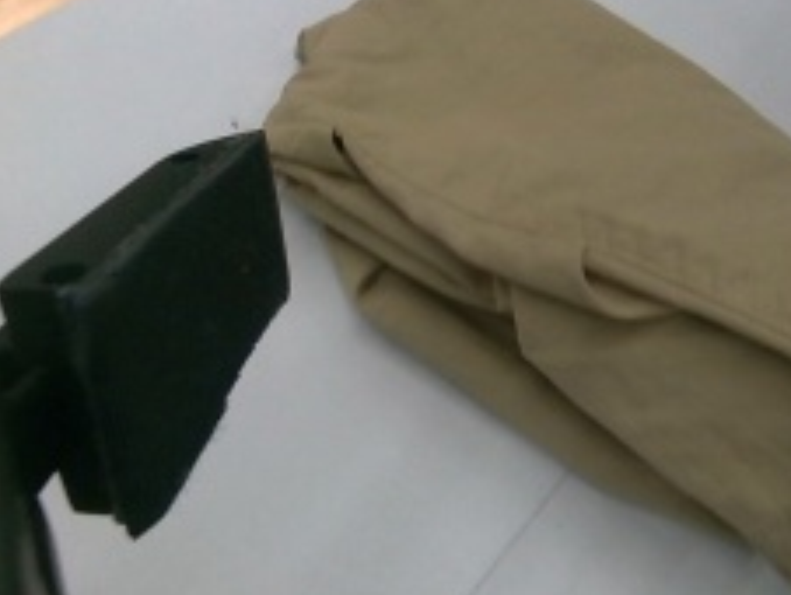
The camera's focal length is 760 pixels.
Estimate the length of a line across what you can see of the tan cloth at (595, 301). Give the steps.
True size ≈ 13.2 cm
Opposite edges: (509, 422), (738, 103)
Size in pixels = √((738 - 509)² + (422 - 103)²) = 393 px
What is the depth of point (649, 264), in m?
0.212
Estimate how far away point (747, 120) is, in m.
0.259
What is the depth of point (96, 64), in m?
0.322
